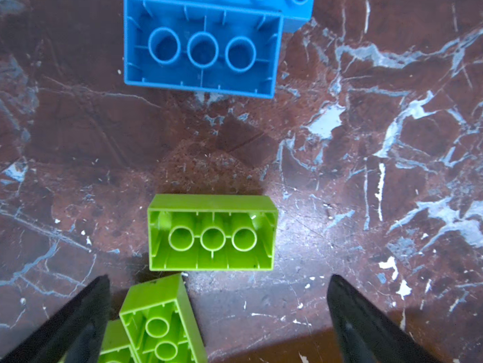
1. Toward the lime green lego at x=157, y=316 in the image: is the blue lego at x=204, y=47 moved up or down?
Down.
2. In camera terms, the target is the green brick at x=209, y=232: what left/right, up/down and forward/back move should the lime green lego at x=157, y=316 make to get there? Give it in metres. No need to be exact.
Right 0.03 m, up 0.04 m, back 0.00 m.
